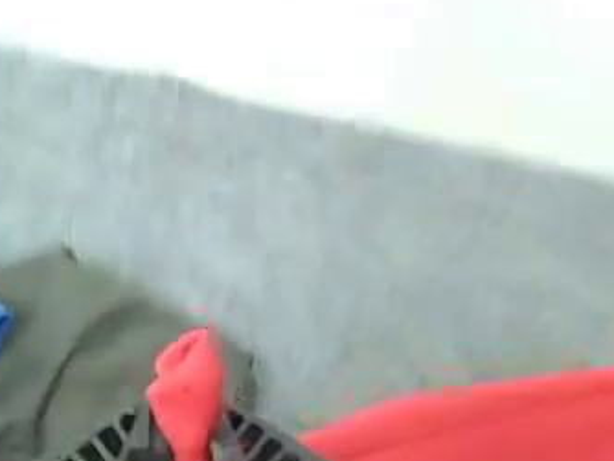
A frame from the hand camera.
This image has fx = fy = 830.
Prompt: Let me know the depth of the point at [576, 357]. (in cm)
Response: Roughly 46.6 cm

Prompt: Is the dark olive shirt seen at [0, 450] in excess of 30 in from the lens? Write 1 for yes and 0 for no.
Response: 0

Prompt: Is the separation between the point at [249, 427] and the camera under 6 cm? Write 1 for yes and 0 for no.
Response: 0

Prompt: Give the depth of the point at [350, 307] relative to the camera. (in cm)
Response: Roughly 46.0 cm

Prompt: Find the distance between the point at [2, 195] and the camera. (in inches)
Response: Roughly 18.8 in

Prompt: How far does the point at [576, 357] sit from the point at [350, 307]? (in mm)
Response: Roughly 124 mm

